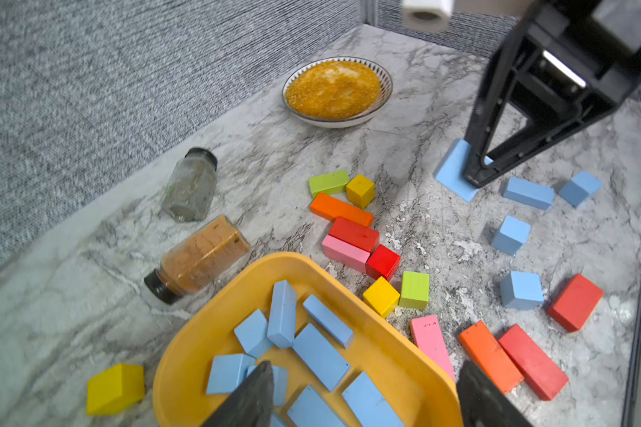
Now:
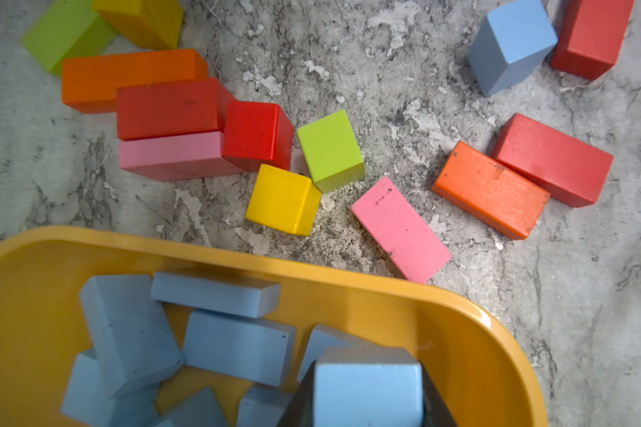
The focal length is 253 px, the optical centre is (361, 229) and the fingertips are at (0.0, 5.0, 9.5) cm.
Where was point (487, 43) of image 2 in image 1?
[508, 283]
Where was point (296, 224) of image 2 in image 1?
[383, 310]
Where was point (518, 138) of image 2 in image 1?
[514, 337]
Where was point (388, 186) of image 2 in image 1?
[434, 321]
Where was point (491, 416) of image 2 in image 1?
out of view
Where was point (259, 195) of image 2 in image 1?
[374, 288]
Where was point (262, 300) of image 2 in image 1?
[349, 336]
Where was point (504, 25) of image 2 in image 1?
[518, 280]
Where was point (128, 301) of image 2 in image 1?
[292, 299]
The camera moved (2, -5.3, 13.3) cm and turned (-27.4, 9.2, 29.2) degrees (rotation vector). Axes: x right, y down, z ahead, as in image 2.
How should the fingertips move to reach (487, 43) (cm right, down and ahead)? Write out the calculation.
In image 1: (508, 283)
Lens distortion: small, but non-square pixels can throw off triangulation
Depth ~ 14.2 cm
Right of the camera ~ 7.1 cm
Down from the camera ~ -9.8 cm
Offset = (right, down, depth) - fingertips = (7.1, -9.8, 14.2) - (0.0, 5.0, 9.5) = (7.1, -14.8, 4.7) cm
Between the fingers? no
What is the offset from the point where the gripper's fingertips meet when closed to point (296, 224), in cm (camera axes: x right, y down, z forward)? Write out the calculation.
In image 1: (383, 310)
Lens distortion: small
Without the rotation = (383, 310) rotated by (27.4, -9.2, -29.2) degrees = (349, 181)
Shift in x = 349 - 296 = 53 px
Pixels from centre = 349 - 361 = -12 px
Depth = (focal length * move right - pixels from centre * move ahead) / shift = (253 * 2 - (-12) * 13.3) / 53 = (506 - (-159.6)) / 53 = 665.6 / 53 = 12.6 cm
Right of the camera = (x - centre x) * depth / focal length = (296 - 361) * 12.6 / 253 = -3.2 cm
Down from the camera = (y - centre y) * depth / focal length = (224 - 229) * 12.6 / 253 = -0.2 cm
Offset = (right, down, depth) - fingertips = (-3.2, -0.2, 12.6) - (0.0, 5.0, 9.5) = (-3.2, -5.2, 3.1) cm
Between the fingers? no
